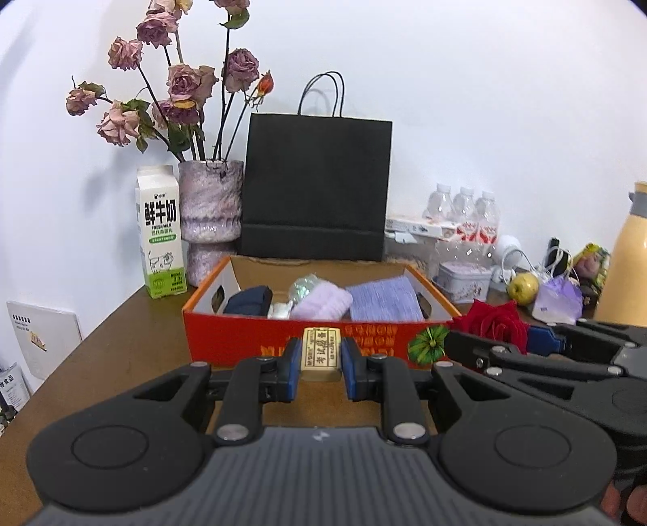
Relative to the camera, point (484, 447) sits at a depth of 2 in.
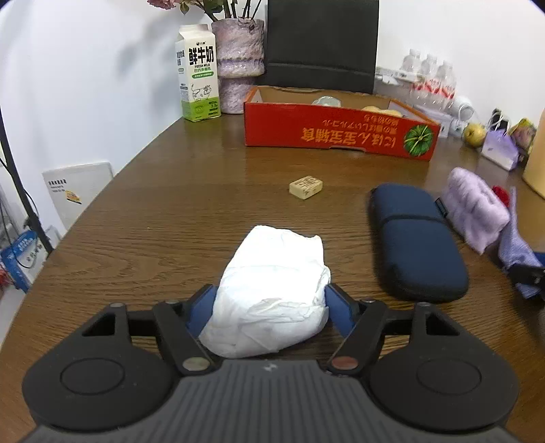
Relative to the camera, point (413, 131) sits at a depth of 14 in.
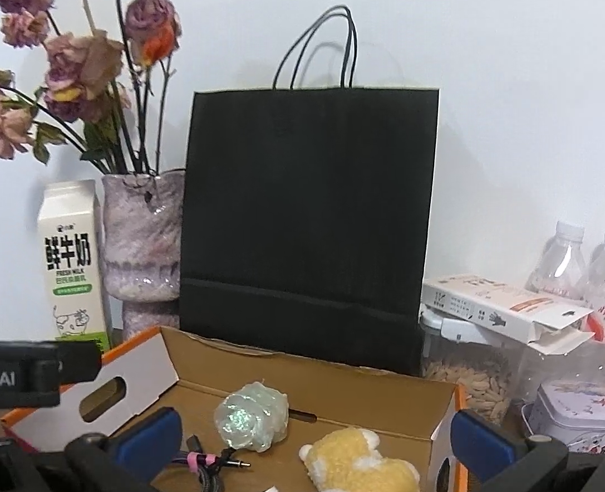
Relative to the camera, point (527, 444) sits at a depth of 3 in.
